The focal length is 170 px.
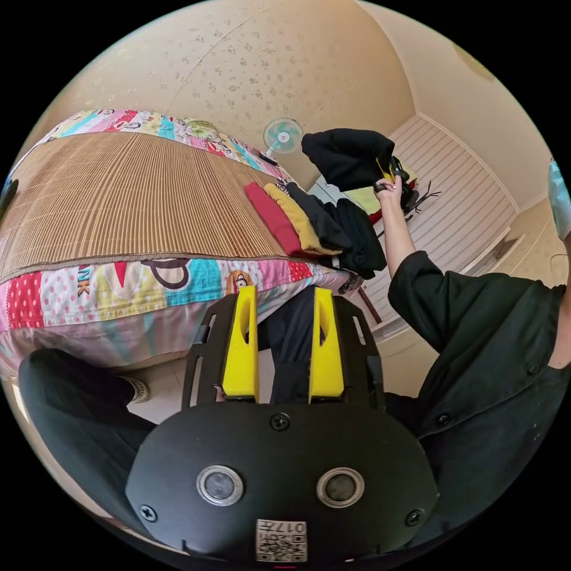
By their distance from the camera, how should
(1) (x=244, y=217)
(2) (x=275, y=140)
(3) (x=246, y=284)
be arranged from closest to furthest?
(3) (x=246, y=284) < (1) (x=244, y=217) < (2) (x=275, y=140)

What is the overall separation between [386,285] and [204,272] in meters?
2.40

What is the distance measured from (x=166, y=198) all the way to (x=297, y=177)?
2.06 m

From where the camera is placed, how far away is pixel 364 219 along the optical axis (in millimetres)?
671

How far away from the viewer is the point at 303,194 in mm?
507

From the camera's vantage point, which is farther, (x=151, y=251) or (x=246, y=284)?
(x=246, y=284)

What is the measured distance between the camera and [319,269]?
0.61 metres

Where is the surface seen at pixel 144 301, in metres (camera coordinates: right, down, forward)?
(-0.245, 0.018, 0.225)

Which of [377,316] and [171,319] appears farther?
[377,316]

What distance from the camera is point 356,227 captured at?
61.6cm

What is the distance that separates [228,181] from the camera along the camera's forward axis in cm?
58.7

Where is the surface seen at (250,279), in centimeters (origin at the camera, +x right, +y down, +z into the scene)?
(-8.8, -2.8, 38.5)

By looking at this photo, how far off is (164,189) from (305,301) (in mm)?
528

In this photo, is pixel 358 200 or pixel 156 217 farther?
pixel 358 200

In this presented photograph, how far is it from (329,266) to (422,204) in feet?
6.76

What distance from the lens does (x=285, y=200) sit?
0.52m

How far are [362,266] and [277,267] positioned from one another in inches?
15.08

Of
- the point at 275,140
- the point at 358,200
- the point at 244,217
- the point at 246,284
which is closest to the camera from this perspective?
the point at 246,284

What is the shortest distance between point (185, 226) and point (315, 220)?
1.181 ft

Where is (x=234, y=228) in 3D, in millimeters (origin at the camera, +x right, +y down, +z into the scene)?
(-150, -174, 437)

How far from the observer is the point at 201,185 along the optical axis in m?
0.46

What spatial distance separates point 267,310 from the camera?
47.6 centimetres

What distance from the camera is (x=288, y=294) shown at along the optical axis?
19.22 inches
